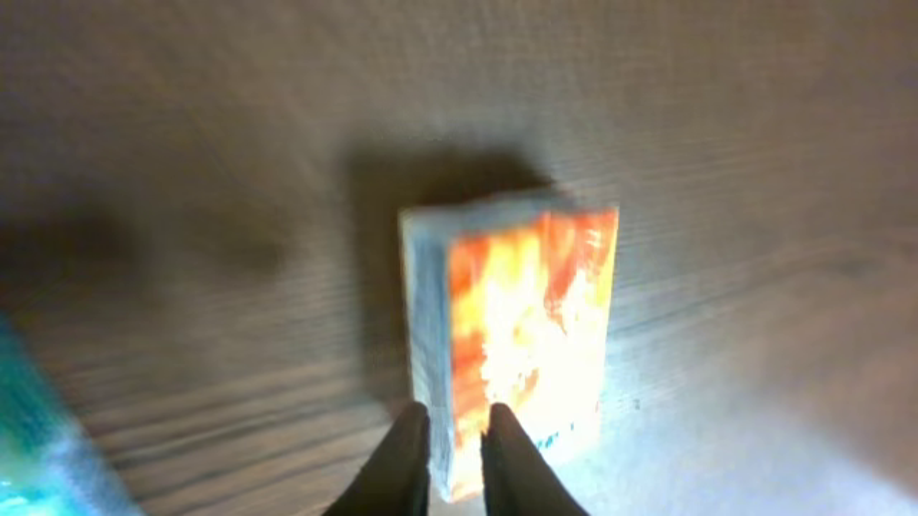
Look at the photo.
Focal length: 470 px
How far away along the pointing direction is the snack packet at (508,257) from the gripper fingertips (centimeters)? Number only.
2.6

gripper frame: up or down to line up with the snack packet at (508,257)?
up

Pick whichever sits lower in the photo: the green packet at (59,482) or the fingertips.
the green packet at (59,482)

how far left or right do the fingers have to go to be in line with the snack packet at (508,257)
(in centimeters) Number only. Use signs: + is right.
1.2

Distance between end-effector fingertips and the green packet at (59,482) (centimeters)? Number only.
8.2

